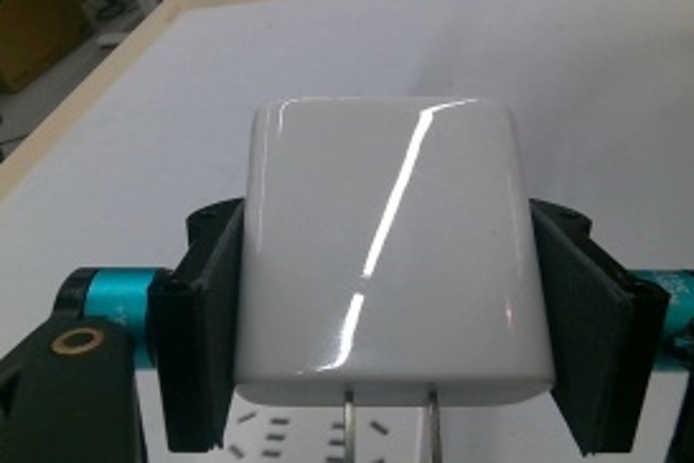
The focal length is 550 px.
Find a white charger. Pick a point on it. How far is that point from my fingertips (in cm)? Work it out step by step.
Where the fingertips would meet: pixel (380, 273), depth ≈ 11.4 cm
White charger: pixel (395, 314), depth ≈ 9.0 cm
Forward = object depth − fingertip depth = 9.0 − 11.4 = -2.4 cm
Right of the fingertips ≈ 0.0 cm
Down from the fingertips ≈ 0.5 cm
Distance = √(forward² + right² + down²) = √((-2.4)² + 0.0² + 0.5²) = 2.5 cm
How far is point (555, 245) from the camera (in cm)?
9.0
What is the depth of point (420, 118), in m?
0.106
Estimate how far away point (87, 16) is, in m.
2.841
